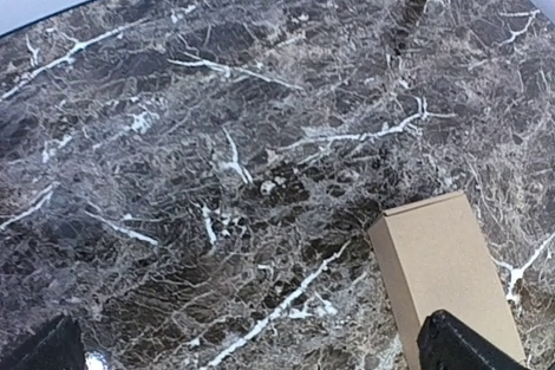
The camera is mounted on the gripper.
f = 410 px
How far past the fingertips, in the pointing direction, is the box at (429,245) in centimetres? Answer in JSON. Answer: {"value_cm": 19.0}
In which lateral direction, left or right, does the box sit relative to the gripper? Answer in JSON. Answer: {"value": "right"}
